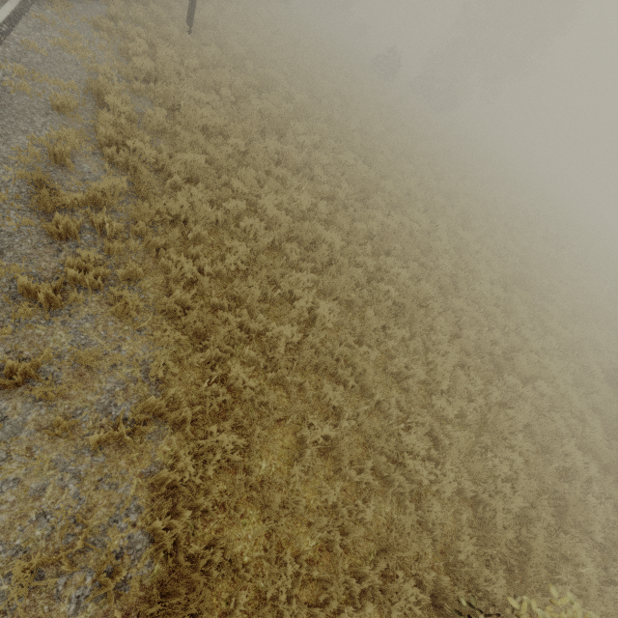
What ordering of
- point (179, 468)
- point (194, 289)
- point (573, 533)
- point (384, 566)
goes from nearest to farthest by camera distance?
point (179, 468)
point (384, 566)
point (194, 289)
point (573, 533)

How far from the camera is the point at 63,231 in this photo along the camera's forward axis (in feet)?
16.5

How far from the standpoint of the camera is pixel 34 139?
6.13 metres

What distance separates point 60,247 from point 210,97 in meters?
8.33

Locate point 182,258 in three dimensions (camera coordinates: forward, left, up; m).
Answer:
(5.57, 2.27, 0.91)

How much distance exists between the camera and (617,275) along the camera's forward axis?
2405 cm

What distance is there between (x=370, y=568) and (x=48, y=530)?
3.78m

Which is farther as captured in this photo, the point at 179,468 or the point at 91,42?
the point at 91,42

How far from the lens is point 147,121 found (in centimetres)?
795

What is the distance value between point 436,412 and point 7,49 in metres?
13.0

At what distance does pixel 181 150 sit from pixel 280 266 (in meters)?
4.20

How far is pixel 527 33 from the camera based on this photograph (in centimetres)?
3497

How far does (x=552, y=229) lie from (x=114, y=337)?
92.2 ft

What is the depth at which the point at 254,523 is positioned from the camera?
13.5 feet

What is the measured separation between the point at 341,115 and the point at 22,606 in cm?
1956

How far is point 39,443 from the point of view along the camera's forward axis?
3494 mm

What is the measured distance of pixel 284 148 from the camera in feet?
35.1

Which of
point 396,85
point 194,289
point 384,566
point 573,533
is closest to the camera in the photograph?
point 384,566

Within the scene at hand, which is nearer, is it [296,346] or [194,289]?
[194,289]

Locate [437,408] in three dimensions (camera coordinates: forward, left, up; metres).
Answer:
(6.48, -2.71, -2.10)

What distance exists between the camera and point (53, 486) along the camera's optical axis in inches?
132
